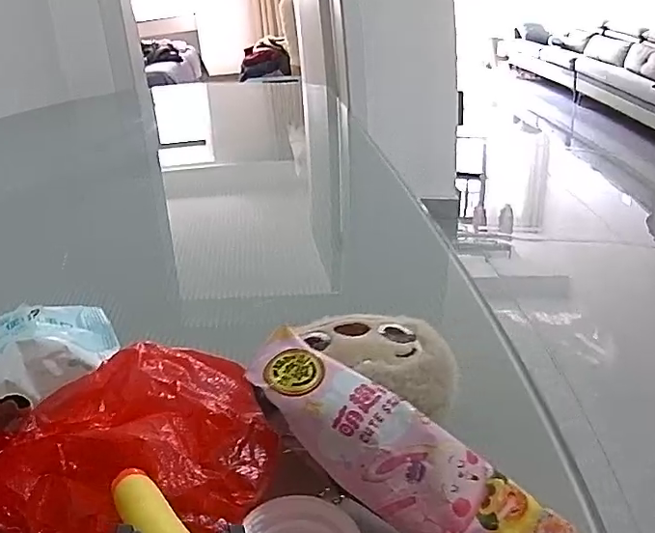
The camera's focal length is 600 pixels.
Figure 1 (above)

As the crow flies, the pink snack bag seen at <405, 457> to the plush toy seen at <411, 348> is fifty-three millimetres.
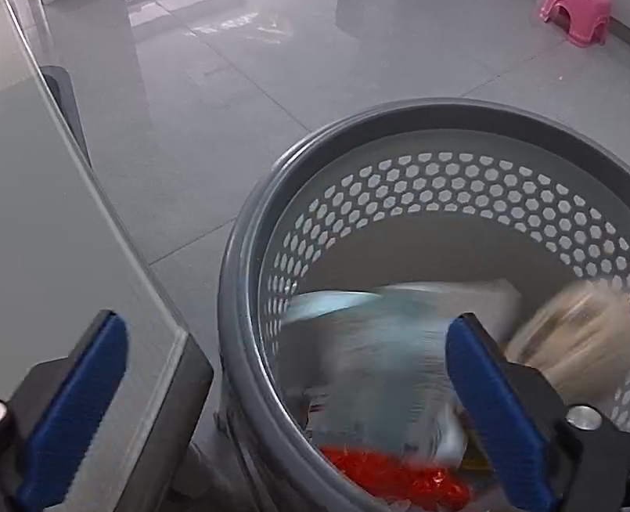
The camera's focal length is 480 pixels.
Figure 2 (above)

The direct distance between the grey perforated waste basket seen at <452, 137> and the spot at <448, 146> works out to six millimetres.
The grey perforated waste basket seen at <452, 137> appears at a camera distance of two hundred seventy-eight millimetres.
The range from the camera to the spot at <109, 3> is one thousand seven hundred forty-three millimetres.
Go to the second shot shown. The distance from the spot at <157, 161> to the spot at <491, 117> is one thousand eighty-eight millimetres.
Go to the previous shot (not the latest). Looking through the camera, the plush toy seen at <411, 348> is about two hundred fourteen millimetres away.
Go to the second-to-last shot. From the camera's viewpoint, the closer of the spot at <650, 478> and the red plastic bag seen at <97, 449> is the red plastic bag seen at <97, 449>.
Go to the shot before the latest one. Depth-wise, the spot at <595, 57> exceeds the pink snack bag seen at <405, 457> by four thousand nine hundred twenty-eight millimetres.
